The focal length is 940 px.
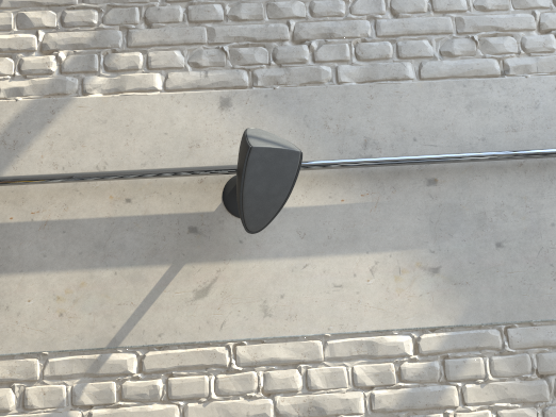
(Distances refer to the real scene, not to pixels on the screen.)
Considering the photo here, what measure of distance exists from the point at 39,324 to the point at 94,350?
6.9 inches

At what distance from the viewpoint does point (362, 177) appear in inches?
115

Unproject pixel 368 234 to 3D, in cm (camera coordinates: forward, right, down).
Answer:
(288, 27, 8)

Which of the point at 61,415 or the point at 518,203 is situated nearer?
the point at 61,415

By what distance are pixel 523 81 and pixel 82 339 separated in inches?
62.5

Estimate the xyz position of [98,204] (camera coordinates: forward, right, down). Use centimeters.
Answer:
(287, -54, -1)

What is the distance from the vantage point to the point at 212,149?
9.59ft

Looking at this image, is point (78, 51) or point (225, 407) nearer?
point (225, 407)

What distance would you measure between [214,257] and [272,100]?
531 mm

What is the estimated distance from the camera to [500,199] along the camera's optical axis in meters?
2.92

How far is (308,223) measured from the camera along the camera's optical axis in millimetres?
2881

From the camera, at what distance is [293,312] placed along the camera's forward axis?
9.25 ft

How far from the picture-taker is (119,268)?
283cm

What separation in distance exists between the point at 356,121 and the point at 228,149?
0.41m

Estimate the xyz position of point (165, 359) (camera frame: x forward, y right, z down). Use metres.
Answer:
(2.78, -0.32, 0.43)

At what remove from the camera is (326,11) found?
3.04m

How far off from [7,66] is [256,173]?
0.94 meters

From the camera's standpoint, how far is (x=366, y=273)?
9.36 feet

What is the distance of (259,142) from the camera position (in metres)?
2.61

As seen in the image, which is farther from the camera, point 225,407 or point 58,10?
point 58,10

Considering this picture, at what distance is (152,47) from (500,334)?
140 cm
